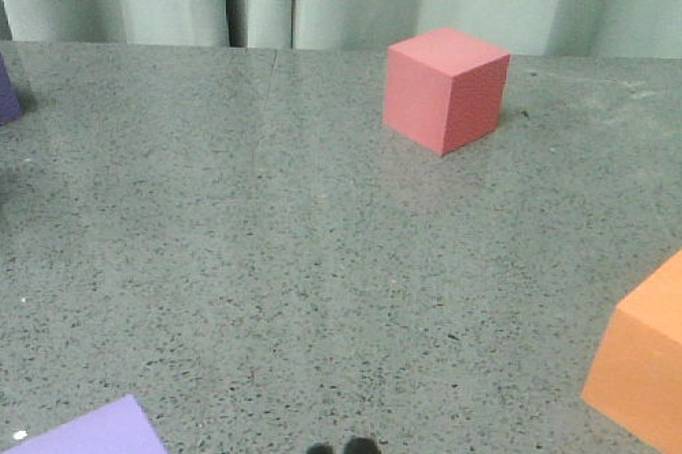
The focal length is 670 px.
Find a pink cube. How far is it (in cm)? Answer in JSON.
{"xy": [445, 74], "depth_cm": 44.6}
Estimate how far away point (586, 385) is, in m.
0.319
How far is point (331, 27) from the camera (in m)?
0.606
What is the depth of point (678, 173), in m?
0.473
